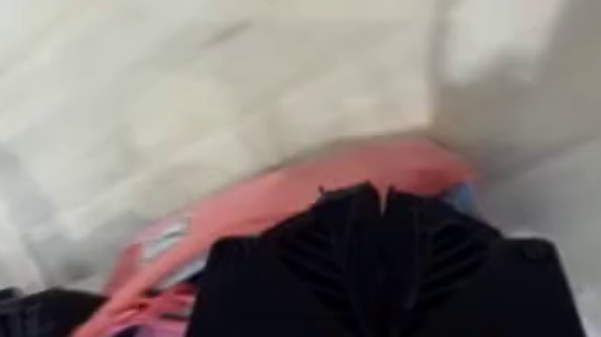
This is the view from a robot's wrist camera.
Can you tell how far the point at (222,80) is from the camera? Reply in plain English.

It's roughly 36.9 cm from the lens.

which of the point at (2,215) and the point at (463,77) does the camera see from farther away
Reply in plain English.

the point at (2,215)

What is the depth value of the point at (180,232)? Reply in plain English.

It's 34.3 cm away.

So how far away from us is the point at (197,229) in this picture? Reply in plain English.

Estimated at 33.1 cm.

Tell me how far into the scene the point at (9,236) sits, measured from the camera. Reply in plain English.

The point at (9,236) sits about 45.9 cm away.

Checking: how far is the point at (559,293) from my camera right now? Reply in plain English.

It's 13.0 cm away.

